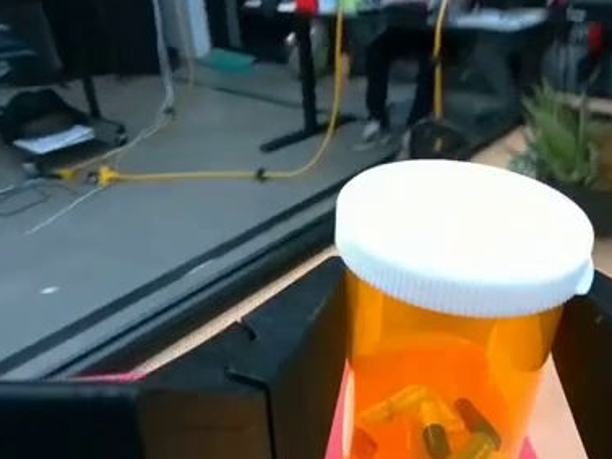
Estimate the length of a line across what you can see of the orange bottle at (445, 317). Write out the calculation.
Actual size ~ 3.5 cm
Endpoints: (348, 317), (559, 317)
Size in the image = 559 - 348 = 211 px
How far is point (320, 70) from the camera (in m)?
3.298
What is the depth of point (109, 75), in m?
3.699
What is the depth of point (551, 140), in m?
0.414
